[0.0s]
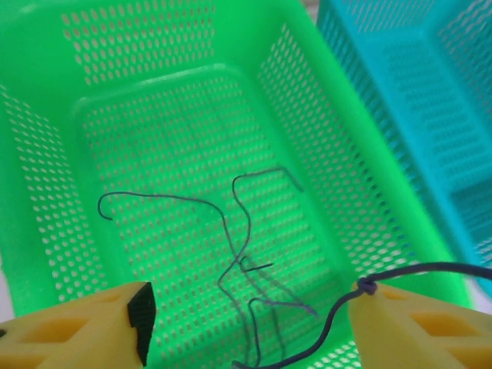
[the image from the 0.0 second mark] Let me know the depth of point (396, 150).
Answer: approx. 24.7 cm
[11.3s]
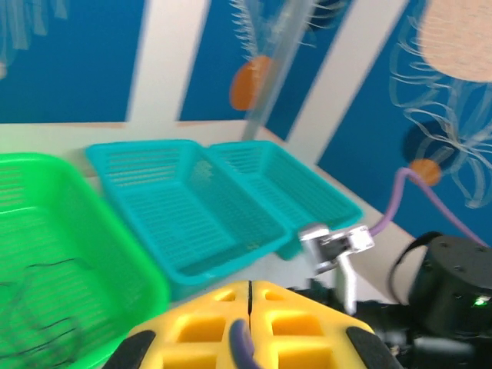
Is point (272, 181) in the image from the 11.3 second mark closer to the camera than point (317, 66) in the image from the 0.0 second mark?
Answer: no
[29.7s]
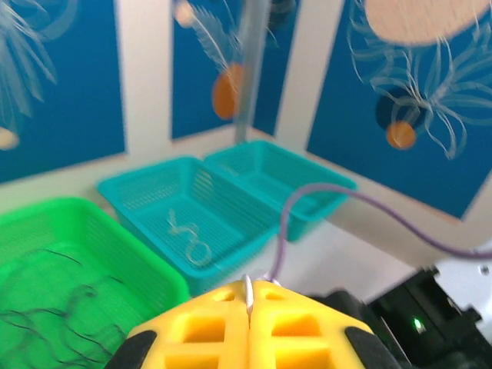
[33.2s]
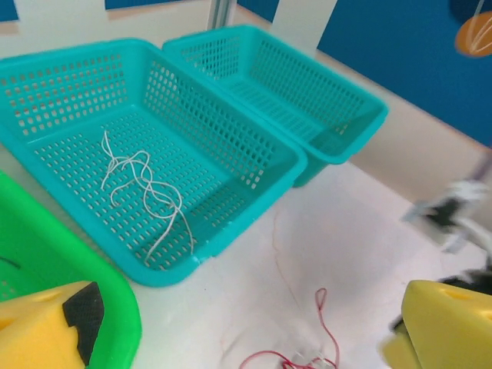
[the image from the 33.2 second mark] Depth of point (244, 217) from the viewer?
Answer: approx. 29.9 cm
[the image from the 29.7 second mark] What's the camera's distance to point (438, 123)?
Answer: approx. 63.8 cm
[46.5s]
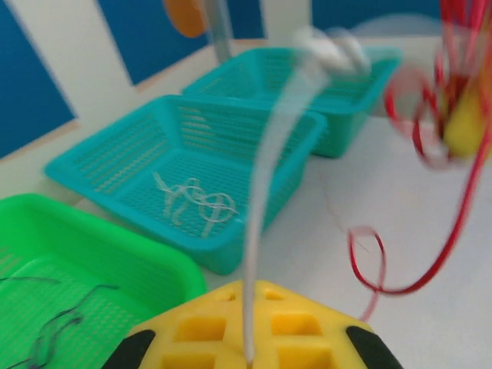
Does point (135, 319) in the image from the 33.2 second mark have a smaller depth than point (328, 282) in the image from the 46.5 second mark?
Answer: yes
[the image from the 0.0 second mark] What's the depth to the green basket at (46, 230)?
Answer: approx. 18.7 cm
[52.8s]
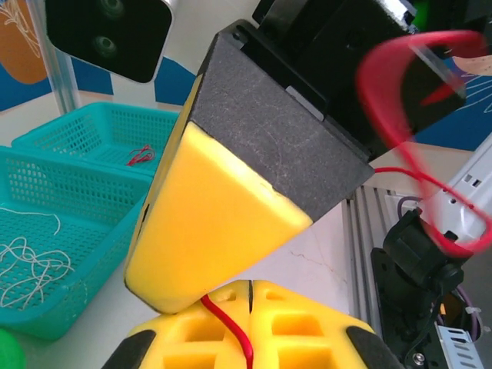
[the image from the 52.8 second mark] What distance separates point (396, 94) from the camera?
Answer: approx. 8.7 cm
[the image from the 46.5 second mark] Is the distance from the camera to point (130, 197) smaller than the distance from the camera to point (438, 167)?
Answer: no
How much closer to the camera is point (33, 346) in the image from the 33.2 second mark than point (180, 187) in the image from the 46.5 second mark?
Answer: 44.0 cm
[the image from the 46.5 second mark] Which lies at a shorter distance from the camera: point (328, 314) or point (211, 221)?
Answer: point (328, 314)
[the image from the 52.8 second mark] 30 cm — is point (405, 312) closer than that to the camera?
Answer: no
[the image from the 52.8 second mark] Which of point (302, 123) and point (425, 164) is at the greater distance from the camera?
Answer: point (425, 164)
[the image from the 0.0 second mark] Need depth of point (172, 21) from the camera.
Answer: approx. 27.6 cm
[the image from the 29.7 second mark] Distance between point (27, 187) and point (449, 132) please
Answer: approx. 86.1 cm
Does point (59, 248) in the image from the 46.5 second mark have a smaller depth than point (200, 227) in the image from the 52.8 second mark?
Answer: no
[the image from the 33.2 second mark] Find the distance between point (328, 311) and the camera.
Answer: approx. 36.9 cm
